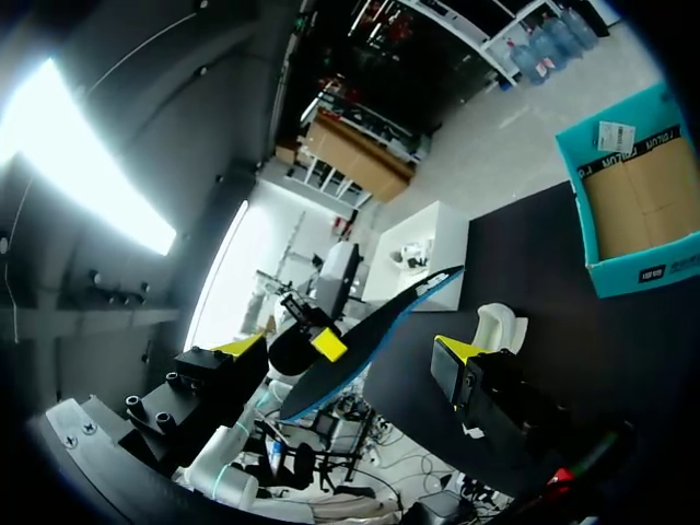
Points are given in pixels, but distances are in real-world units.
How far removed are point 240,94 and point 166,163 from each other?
1.669 m

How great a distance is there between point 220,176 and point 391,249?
15.916 feet

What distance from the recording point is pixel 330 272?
6.200 feet

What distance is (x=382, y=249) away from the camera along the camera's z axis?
95.5cm

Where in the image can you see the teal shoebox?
(640, 213)

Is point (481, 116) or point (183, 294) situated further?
point (183, 294)

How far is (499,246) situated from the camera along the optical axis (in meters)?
0.540

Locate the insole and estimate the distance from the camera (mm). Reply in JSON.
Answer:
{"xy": [376, 334], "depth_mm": 207}

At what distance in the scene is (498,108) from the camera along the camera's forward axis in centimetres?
180.3

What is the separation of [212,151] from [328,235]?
3063 millimetres

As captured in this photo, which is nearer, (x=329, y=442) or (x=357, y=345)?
(x=357, y=345)

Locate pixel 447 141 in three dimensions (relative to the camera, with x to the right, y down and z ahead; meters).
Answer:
(1.309, -1.587, 2.688)

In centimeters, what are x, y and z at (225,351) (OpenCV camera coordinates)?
(-5.2, 3.8, 7.9)

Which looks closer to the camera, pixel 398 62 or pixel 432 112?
pixel 398 62

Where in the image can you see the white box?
[427, 252]

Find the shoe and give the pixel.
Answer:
(497,324)

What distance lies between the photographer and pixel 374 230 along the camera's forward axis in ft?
12.983

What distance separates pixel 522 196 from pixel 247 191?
4999 millimetres

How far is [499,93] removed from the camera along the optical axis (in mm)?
1824

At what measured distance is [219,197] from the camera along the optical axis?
4.411 metres

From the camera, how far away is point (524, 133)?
4.577 ft
